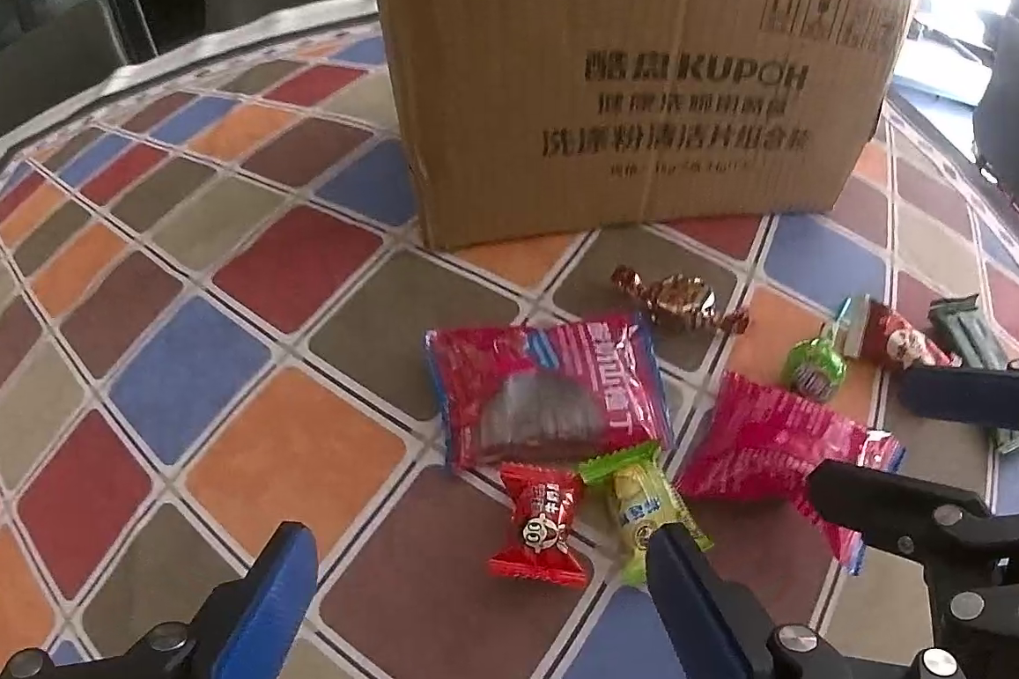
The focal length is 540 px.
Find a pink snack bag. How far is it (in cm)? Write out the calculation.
Position in the image: (572, 391)
Endpoints: (438, 401), (660, 381)
Apparent span = sqrt((660 - 438)^2 + (401 - 381)^2) = 223 px
Actual span ≈ 7.9 cm
Distance from the camera = focal length * actual span / apparent span = 540 * 7.9 / 223 = 19.1 cm
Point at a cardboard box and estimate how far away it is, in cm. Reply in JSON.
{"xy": [601, 54], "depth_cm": 16.2}
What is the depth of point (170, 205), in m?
0.287
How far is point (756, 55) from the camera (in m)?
0.162
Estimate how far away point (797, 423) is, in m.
0.154
